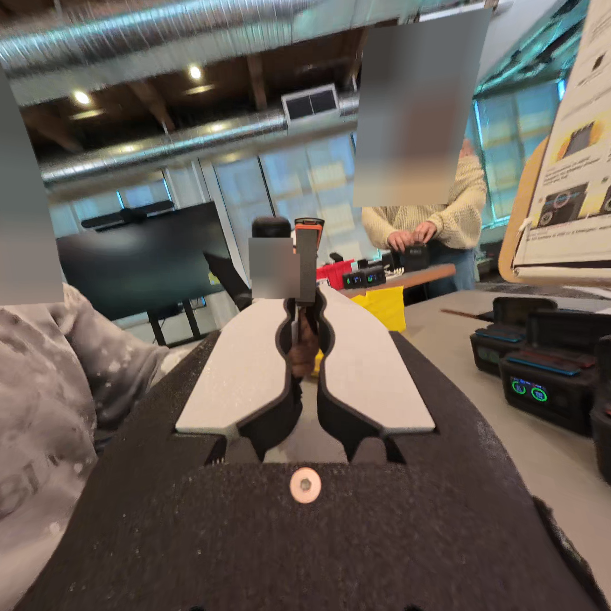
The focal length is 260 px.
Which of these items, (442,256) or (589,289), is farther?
(442,256)

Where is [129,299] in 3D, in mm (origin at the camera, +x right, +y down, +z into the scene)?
(-1878, -60, 2743)

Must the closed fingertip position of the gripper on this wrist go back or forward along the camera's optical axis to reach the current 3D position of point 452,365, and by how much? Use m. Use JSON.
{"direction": "forward", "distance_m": 0.248}

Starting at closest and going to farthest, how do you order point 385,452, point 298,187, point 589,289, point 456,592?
point 456,592, point 385,452, point 589,289, point 298,187

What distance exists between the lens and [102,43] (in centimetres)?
176.1

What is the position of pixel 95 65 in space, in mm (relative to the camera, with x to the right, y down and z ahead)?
(-1519, -1739, 1859)

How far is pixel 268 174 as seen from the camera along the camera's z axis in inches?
158.38

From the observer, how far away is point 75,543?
0.045 meters

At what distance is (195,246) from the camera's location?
275.6cm

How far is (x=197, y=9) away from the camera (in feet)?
5.746

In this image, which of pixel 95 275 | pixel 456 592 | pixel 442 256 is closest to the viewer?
pixel 456 592

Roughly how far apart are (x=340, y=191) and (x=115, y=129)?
10.353ft

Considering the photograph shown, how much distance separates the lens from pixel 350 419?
6.7 cm

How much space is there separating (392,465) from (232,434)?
0.122 ft

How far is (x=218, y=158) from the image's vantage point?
12.605ft

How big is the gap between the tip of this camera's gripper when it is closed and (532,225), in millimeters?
459

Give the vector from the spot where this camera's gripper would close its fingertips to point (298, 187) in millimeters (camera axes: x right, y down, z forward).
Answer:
(-114, -1877, 3945)

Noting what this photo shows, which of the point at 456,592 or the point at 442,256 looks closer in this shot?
the point at 456,592

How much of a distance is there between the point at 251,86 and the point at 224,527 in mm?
4286

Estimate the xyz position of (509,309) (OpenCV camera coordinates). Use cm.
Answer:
(27.7, 0.5, 34.9)

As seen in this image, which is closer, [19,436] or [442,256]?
[19,436]

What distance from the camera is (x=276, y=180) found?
4.046 meters

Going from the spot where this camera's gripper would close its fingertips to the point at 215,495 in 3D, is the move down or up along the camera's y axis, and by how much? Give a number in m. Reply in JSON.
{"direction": "down", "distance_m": 0.044}

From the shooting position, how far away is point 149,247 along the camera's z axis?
2711 millimetres

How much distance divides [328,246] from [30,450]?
422.1cm

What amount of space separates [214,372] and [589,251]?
0.447 metres

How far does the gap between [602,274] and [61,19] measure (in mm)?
2985
